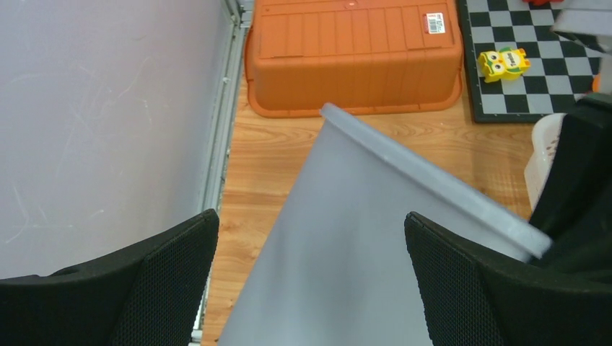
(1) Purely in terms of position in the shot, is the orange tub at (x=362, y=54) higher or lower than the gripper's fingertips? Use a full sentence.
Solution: The orange tub at (x=362, y=54) is higher in the shot.
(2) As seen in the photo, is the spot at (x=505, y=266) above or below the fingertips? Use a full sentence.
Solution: The spot at (x=505, y=266) appears below the fingertips in the photo.
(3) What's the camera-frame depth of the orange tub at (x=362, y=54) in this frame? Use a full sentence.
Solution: The depth of the orange tub at (x=362, y=54) is 45.9 centimetres.
